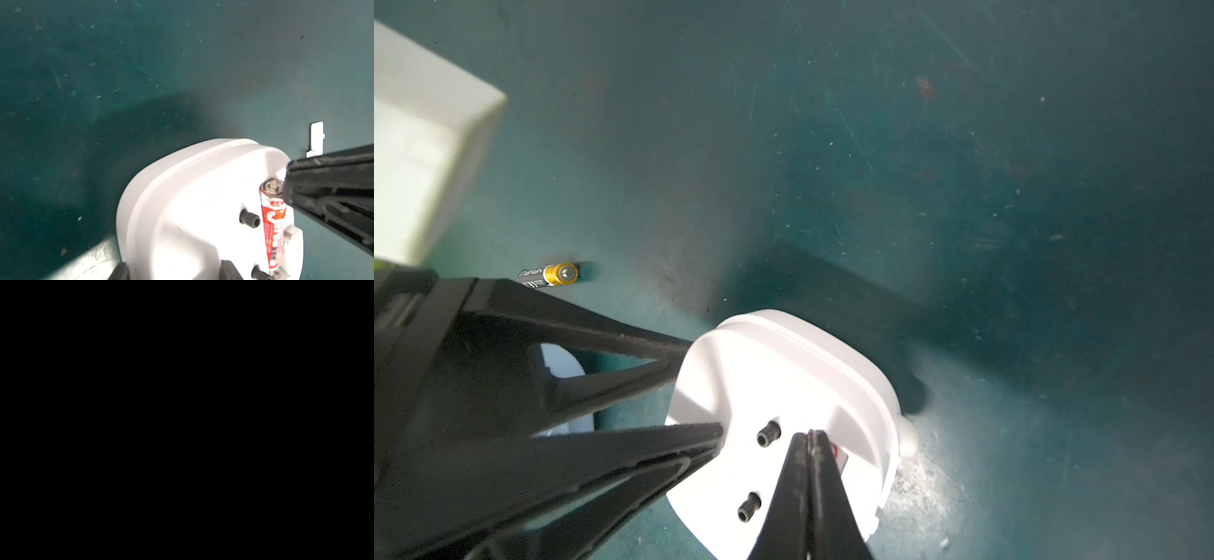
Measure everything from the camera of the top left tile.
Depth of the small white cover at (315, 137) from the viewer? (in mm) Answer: The small white cover at (315, 137) is at a depth of 192 mm.
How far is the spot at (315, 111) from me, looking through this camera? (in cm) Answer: From where the picture was taken, the spot at (315, 111) is about 19.1 cm away.
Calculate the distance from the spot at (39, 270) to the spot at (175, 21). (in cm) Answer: Taking depth into account, the spot at (39, 270) and the spot at (175, 21) are 12.0 cm apart.
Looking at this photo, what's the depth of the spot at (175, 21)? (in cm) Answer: In camera coordinates, the spot at (175, 21) has a depth of 11.5 cm.
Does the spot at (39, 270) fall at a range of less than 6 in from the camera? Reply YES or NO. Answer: YES
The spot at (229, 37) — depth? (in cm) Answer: The camera is separated from the spot at (229, 37) by 13.5 cm.
